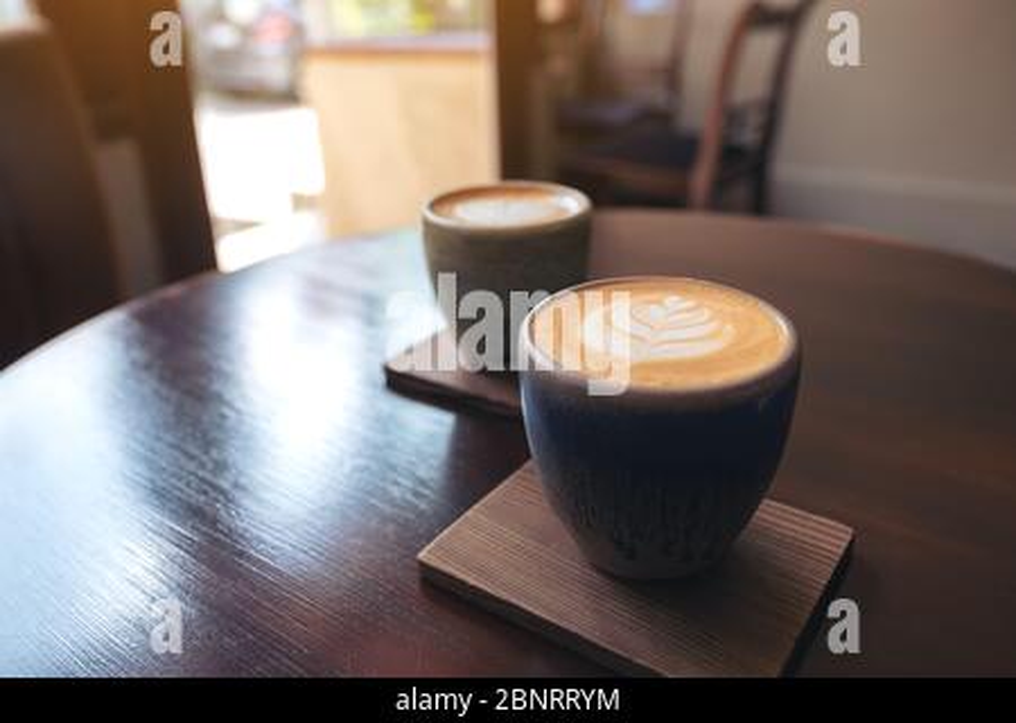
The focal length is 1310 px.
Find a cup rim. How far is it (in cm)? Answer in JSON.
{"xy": [664, 392], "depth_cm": 37.5}
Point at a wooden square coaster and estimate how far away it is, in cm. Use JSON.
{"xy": [642, 613], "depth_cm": 40.8}
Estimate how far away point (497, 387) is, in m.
0.546
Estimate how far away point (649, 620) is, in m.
0.405
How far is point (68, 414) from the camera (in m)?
0.540
